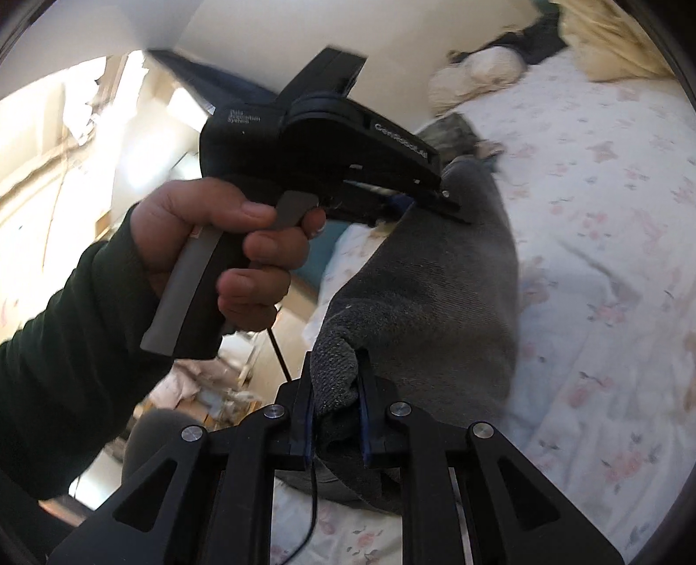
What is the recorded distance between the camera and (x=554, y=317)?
204 mm

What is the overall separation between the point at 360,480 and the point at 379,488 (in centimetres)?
1.2

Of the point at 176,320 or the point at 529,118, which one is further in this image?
the point at 529,118

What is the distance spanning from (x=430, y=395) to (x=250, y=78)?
1.790 metres

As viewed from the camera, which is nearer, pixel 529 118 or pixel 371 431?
pixel 371 431

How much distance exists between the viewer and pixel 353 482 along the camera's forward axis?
9.6 centimetres

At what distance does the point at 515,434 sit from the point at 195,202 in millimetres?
264

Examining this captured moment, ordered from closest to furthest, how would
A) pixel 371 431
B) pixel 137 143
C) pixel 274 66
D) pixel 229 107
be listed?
1. pixel 371 431
2. pixel 229 107
3. pixel 274 66
4. pixel 137 143

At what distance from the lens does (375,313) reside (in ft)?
0.389

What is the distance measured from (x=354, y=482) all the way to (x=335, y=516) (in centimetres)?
22.0

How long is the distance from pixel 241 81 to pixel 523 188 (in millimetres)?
1567

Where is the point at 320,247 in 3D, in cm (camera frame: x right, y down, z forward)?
(-7.7, -10.0, 76.4)

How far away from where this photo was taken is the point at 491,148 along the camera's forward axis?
0.464 m

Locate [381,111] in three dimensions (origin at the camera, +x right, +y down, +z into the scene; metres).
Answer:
(0.211, -1.032, 1.385)

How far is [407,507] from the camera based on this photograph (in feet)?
0.143

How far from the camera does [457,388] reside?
0.446 feet

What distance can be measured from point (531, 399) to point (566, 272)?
0.466ft

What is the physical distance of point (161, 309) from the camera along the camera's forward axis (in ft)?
0.359

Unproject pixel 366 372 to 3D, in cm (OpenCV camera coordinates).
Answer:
(0.7, 3.4, 9.8)

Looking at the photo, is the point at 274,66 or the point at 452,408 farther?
the point at 274,66

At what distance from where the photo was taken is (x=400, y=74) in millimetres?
1211

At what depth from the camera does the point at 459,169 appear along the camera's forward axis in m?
0.182

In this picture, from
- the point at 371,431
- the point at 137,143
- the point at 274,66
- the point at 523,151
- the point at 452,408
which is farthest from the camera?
the point at 137,143
